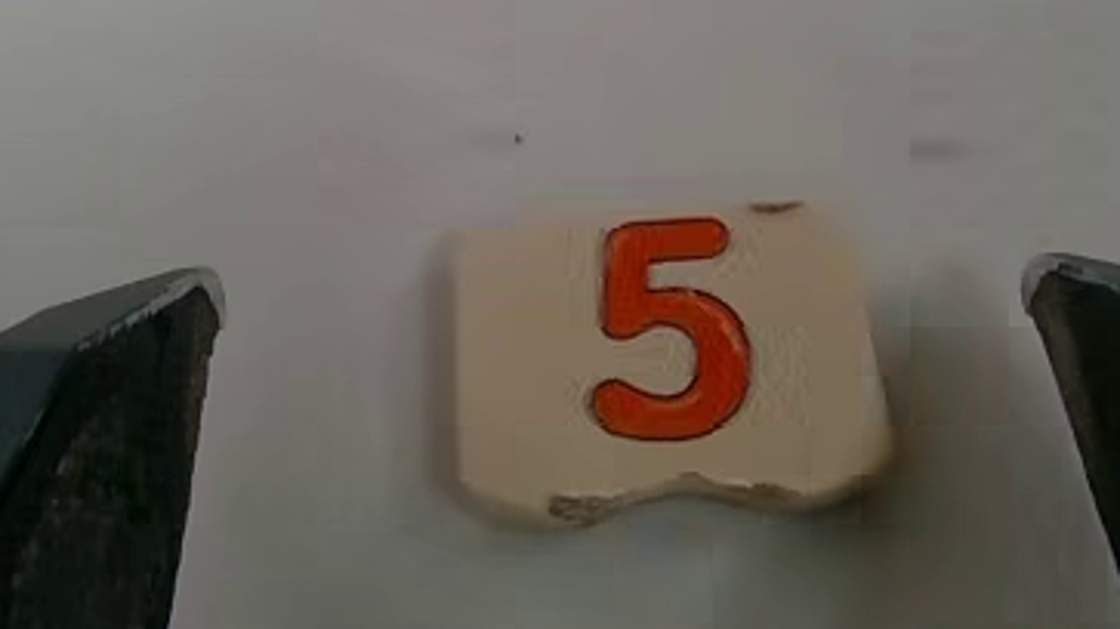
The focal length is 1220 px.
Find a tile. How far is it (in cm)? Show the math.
Pixel: (674, 368)
Edges: (451, 379), (872, 344)
Size in the image = √((872 - 451)² + (379 - 344)²) = 422 px
True size ≈ 3.6 cm
Distance from the camera = focal length · true size / size in the image = 1220 · 3.6 / 422 = 10.4 cm
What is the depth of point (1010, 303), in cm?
10.7
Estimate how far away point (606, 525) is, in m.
0.099
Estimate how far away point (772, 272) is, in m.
0.105
